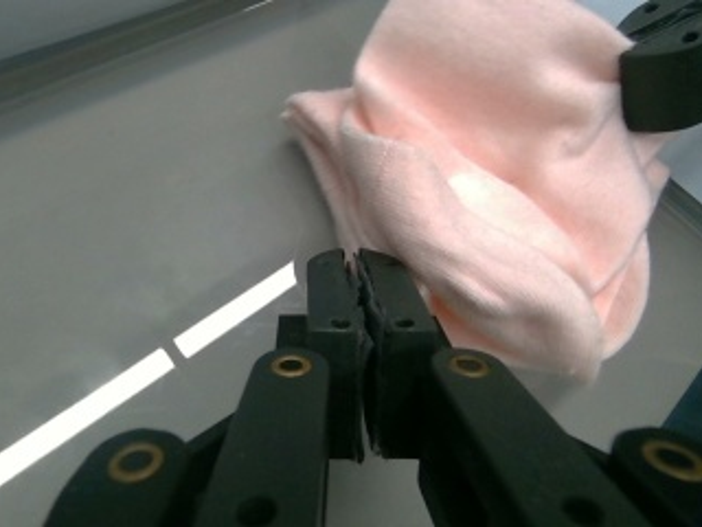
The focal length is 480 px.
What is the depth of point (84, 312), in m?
0.11
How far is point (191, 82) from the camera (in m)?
0.14
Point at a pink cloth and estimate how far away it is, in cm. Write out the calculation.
Location: (488, 174)
Endpoints: (369, 40), (645, 284)
Size in the image = √((645 - 369)² + (284 - 40)²) = 368 px
Actual size ≈ 8.0 cm
Depth = focal length × actual size / size in the image = 480 × 8.0 / 368 = 10.4 cm
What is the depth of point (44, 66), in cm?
13.3
